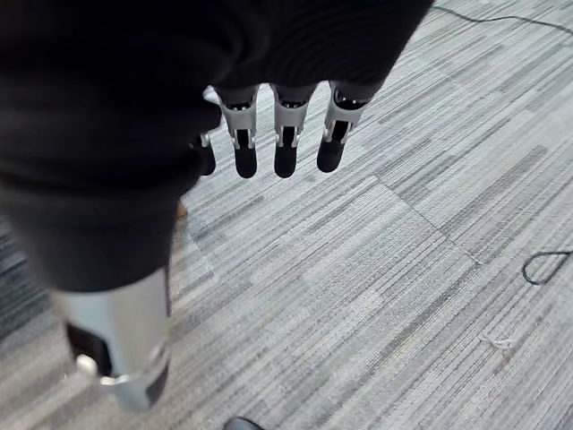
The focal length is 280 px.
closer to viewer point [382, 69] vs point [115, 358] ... point [382, 69]
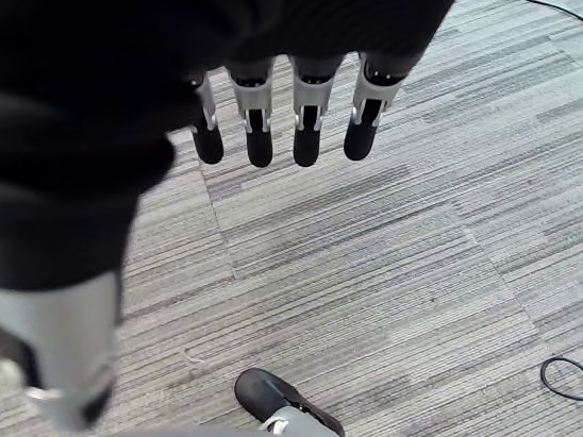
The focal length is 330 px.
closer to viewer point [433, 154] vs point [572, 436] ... point [572, 436]
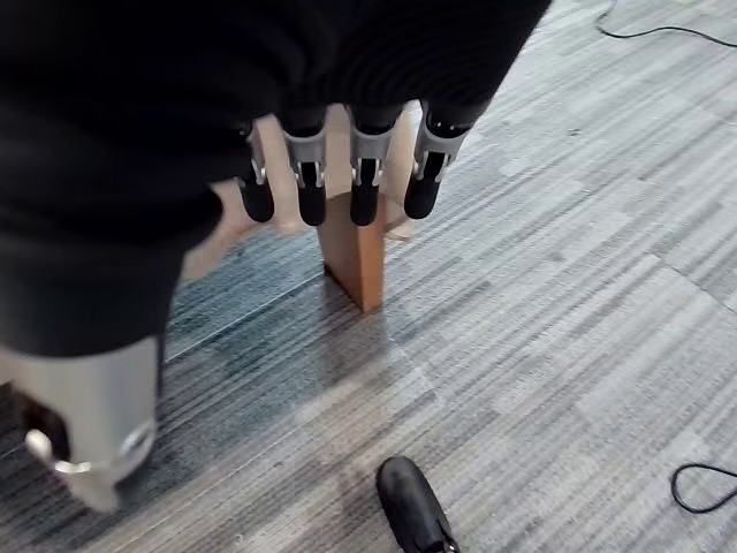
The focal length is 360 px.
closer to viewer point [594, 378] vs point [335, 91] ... point [335, 91]
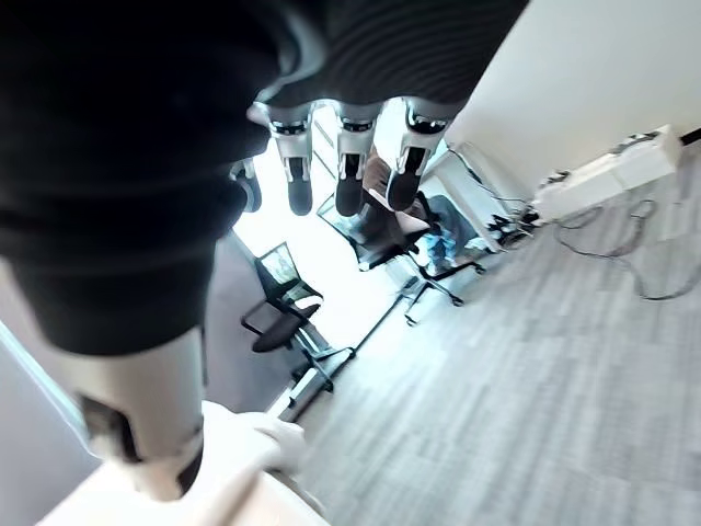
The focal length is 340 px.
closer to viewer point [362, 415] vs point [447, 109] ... point [447, 109]
